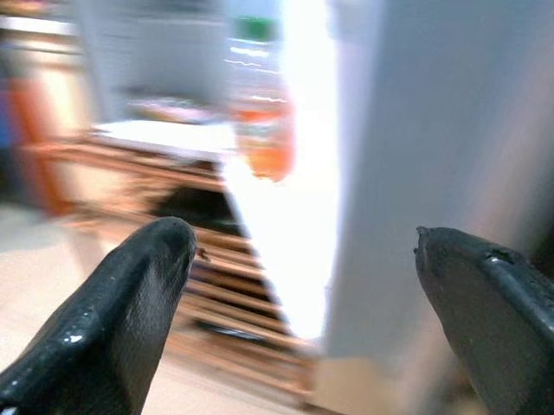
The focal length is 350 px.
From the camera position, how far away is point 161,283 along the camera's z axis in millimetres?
78

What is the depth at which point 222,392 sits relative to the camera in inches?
34.26

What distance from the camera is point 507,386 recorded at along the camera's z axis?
6.7 cm

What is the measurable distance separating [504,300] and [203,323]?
2.980 ft

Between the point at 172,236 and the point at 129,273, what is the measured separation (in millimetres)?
21

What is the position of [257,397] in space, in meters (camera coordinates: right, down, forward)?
(-0.048, 0.480, 0.867)

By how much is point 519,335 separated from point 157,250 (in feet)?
0.239

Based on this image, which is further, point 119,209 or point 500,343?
point 119,209

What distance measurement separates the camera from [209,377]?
2.935ft

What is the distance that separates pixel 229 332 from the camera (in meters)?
0.880

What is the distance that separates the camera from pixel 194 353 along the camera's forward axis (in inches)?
36.83

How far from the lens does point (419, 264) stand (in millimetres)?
105

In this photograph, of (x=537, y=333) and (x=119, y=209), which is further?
(x=119, y=209)

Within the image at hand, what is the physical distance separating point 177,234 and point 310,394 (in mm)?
862

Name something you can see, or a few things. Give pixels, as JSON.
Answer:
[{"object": "bottle", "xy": [260, 113]}]

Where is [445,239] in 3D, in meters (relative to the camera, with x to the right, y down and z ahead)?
(0.043, 0.009, 0.088)

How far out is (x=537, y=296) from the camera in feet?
0.204

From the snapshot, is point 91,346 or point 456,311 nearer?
point 91,346
